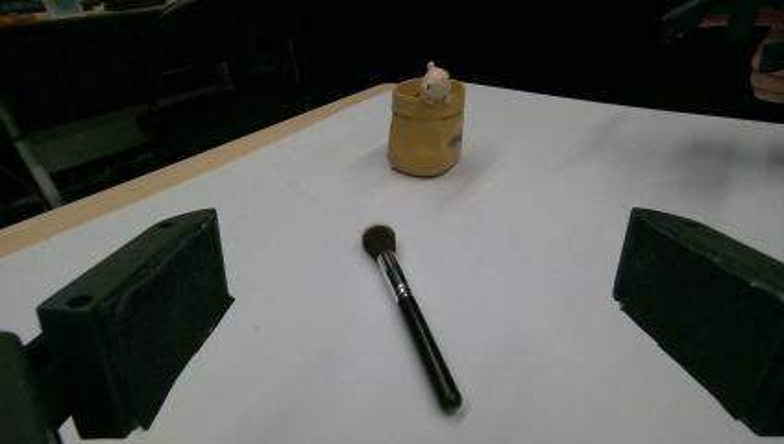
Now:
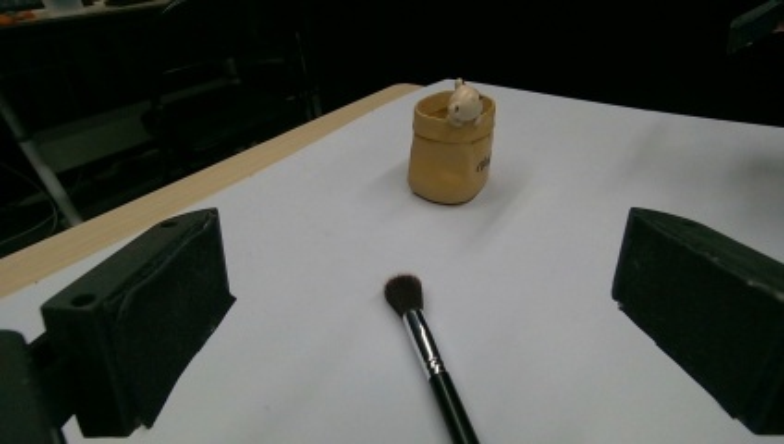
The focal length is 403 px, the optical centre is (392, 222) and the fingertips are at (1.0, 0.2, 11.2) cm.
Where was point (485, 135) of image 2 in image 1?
[455, 114]
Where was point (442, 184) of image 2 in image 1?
[418, 157]
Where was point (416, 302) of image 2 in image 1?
[389, 246]
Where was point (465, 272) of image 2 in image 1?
[436, 228]
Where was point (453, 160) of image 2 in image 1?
[427, 135]
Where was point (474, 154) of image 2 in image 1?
[445, 130]
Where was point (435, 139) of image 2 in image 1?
[410, 116]
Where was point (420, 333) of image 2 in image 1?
[392, 270]
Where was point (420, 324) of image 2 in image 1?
[392, 263]
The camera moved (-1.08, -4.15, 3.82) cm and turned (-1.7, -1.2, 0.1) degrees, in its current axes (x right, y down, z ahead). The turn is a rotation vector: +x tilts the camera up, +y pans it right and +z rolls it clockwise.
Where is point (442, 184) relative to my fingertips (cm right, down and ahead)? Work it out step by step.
Match in image 1: (418, 157)
Lens distortion: small
Without the rotation = (418, 157) rotated by (1.7, 1.2, -0.1) degrees = (427, 145)
Parallax in y = 145 - 184 = -39 px
Pixels from centre = 145 - 222 = -77 px
Depth = (focal length · move down - pixels from centre · move ahead) / parallax = (403 · (-4.15) - (-77) · 3.82) / (-39) = (-1672.45 - (-294.14)) / (-39) = -1378.31 / (-39) = 35.3 cm
Right of the camera = (x - centre x) · depth / focal length = (442 - 392) · 35.3 / 403 = 4.4 cm
Down from the camera = (y - centre y) · depth / focal length = (184 - 222) · 35.3 / 403 = -3.3 cm
From the fingertips = (right, down, depth) - fingertips = (4.4, -3.3, 35.3) - (1.0, 0.2, 11.2) = (3.4, -3.5, 24.1) cm
Between the fingers? no
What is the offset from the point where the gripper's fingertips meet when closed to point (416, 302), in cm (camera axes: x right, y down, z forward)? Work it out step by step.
Match in image 1: (389, 246)
Lens distortion: small
Without the rotation = (389, 246) rotated by (1.7, 1.2, -0.1) degrees = (397, 234)
Parallax in y = 234 - 302 = -68 px
Pixels from centre = 234 - 222 = 12 px
Depth = (focal length · move down - pixels from centre · move ahead) / parallax = (403 · (-4.15) - 12 · 3.82) / (-68) = (-1672.45 - 45.84) / (-68) = -1718.29 / (-68) = 25.3 cm
Right of the camera = (x - centre x) · depth / focal length = (416 - 392) · 25.3 / 403 = 1.5 cm
Down from the camera = (y - centre y) · depth / focal length = (302 - 222) · 25.3 / 403 = 5.0 cm
From the fingertips = (right, down, depth) - fingertips = (1.5, 5.0, 25.3) - (1.0, 0.2, 11.2) = (0.5, 4.8, 14.1) cm
Between the fingers? no
